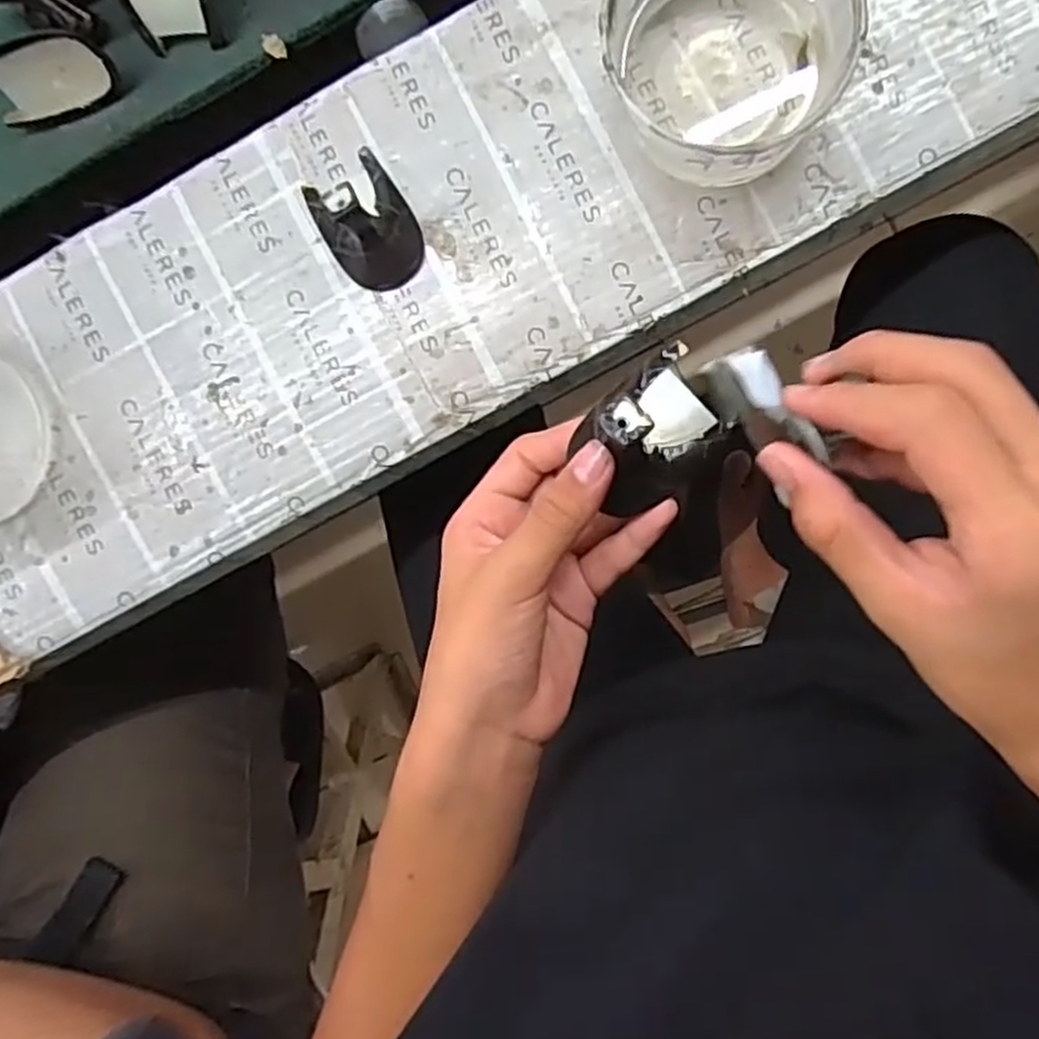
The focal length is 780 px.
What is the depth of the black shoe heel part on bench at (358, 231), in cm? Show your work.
Endpoints: (339, 184), (406, 285)
Real span ≈ 6.2 cm
Span in the image = √((406 − 339)² + (285 − 184)²) = 121 px
Distance from the camera = focal length × real span / span in the image = 780 × 6.2 / 121 = 40.0 cm
